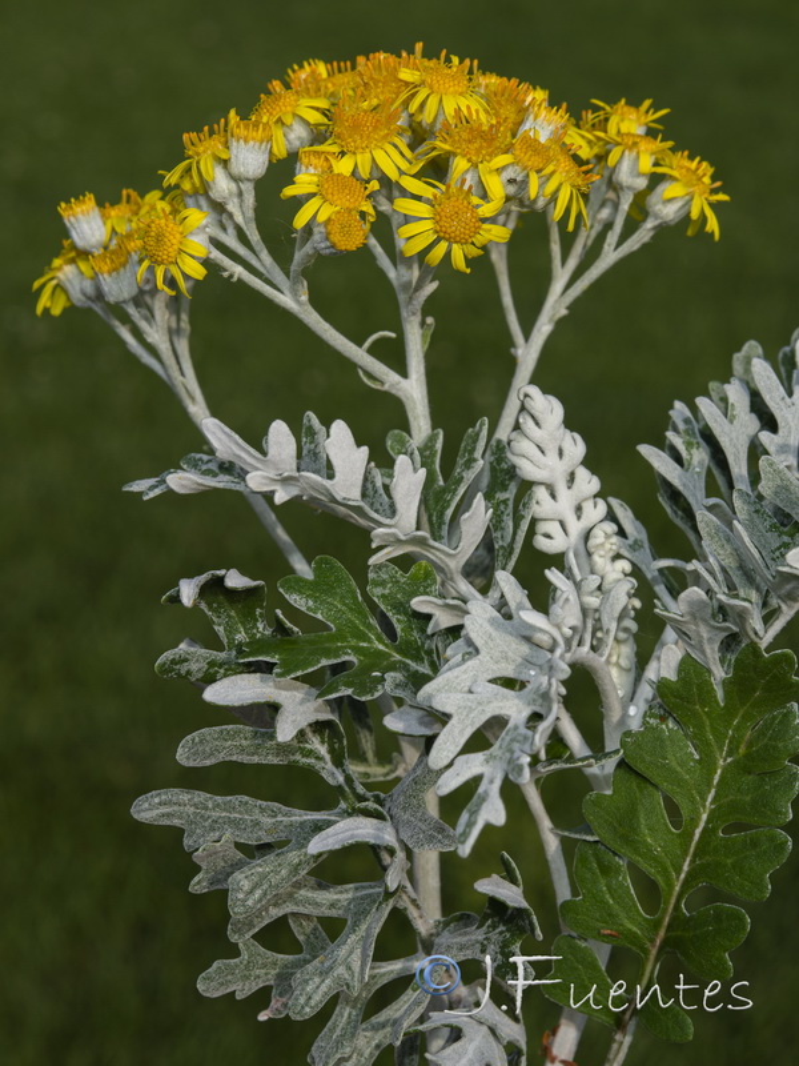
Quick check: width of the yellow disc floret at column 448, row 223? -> Approx. 0.6 in
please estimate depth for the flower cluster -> Approx. 9.1 in
